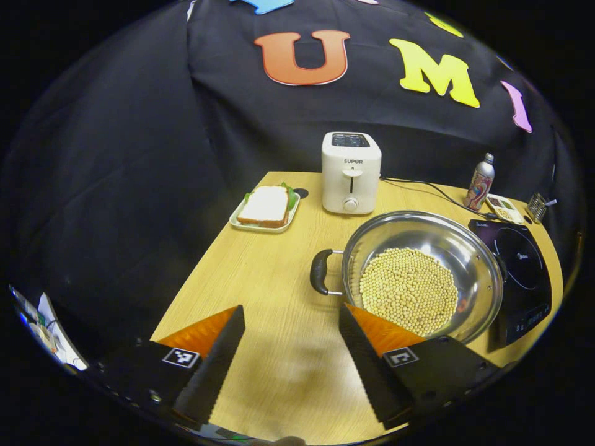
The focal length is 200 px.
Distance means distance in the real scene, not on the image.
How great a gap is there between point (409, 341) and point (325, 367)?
15.8 cm

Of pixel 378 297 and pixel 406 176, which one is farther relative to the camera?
pixel 406 176

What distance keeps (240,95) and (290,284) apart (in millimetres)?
658

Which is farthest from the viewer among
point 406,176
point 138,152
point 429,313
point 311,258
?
point 406,176

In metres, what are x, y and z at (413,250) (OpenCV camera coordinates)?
(0.211, 0.056, 0.315)

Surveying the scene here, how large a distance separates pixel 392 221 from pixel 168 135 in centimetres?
62.8

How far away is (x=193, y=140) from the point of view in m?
0.52

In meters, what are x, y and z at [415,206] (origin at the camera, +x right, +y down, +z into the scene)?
(0.297, -0.048, 0.435)

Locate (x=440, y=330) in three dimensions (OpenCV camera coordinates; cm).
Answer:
(20.4, 17.1, 18.4)

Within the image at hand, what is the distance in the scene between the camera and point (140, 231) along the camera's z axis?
1.488 ft

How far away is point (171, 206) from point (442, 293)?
716mm

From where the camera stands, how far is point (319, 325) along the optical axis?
0.752 feet

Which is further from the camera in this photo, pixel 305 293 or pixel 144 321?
pixel 144 321

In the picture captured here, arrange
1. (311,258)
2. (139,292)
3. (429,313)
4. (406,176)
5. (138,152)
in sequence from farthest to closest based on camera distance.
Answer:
(406,176), (139,292), (138,152), (311,258), (429,313)

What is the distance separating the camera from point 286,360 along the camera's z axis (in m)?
0.19

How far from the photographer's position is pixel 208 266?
1.061 feet

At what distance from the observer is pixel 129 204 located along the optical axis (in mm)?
402

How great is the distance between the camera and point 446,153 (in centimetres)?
52.4

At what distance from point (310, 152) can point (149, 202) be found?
1.783 ft

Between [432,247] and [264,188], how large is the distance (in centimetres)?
38.9

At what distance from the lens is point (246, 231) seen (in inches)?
15.55

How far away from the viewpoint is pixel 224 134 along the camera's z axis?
23.48 inches

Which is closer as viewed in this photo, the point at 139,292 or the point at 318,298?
the point at 318,298
